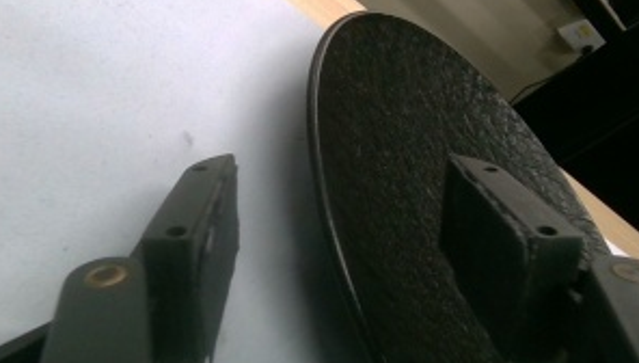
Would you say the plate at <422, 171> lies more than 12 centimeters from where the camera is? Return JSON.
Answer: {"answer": true}
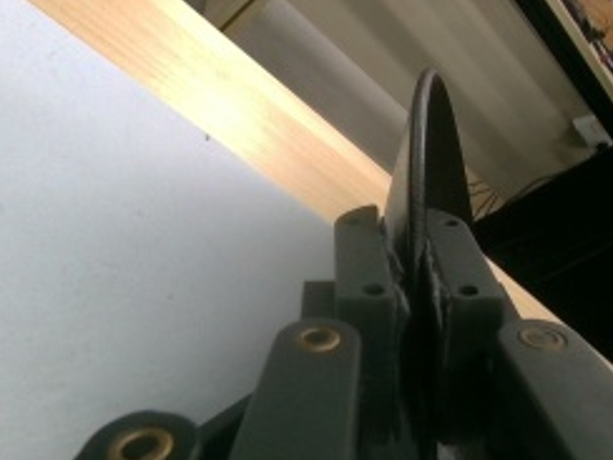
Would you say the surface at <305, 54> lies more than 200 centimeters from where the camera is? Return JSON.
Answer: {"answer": false}
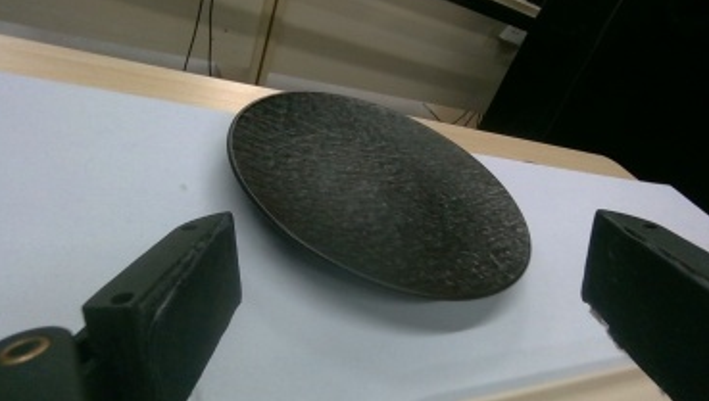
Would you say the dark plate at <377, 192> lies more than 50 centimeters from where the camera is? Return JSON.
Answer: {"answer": false}
